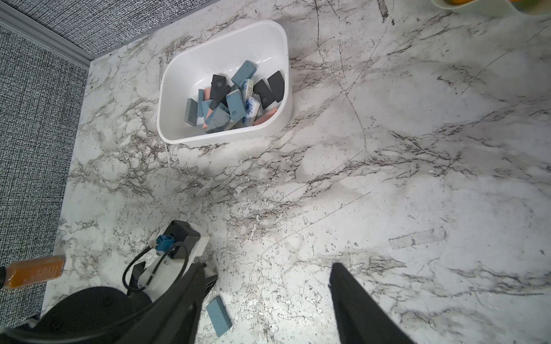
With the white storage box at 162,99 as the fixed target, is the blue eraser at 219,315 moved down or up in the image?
up
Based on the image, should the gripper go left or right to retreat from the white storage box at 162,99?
right
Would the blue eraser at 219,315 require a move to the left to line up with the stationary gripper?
no
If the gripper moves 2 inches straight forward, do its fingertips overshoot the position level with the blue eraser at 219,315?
no
